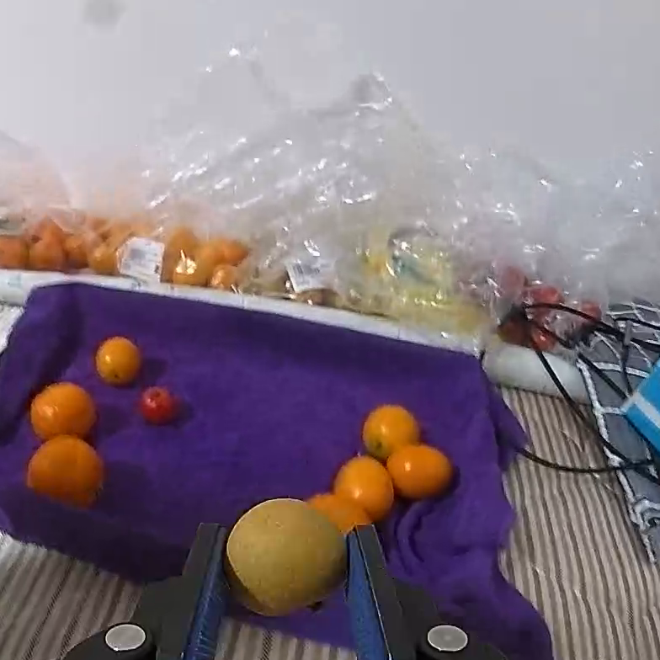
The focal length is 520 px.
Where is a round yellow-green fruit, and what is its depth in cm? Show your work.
Pixel: (283, 555)
Endpoints: (264, 501), (304, 607)
Apparent size = √((304 − 264)² + (607 − 501)²) = 113 px
Real size ≈ 2.5 cm
Depth = focal length × real size / apparent size = 520 × 2.5 / 113 = 11.5 cm
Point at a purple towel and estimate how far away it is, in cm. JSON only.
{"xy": [278, 395], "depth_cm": 35.6}
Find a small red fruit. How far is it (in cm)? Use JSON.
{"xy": [157, 402], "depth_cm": 31.9}
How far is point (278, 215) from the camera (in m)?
0.446
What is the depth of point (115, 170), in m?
0.497
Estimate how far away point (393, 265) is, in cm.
39.6
